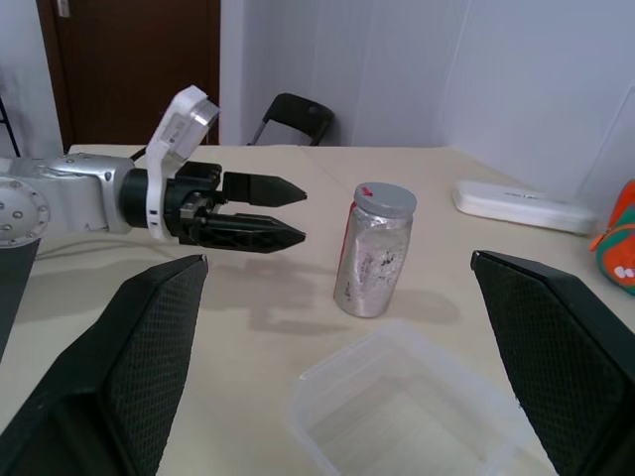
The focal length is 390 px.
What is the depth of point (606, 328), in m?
0.062
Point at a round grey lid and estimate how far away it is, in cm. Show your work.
Position in the image: (389, 200)
Edges: (354, 195), (416, 204)
Span in pixels = √((416 − 354)² + (204 − 195)²) = 63 px
Actual span ≈ 4.7 cm
Depth = focal length × actual span ÷ span in pixels = 390 × 4.7 ÷ 63 = 29.1 cm
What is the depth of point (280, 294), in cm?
35.3
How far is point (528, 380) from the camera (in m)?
0.076
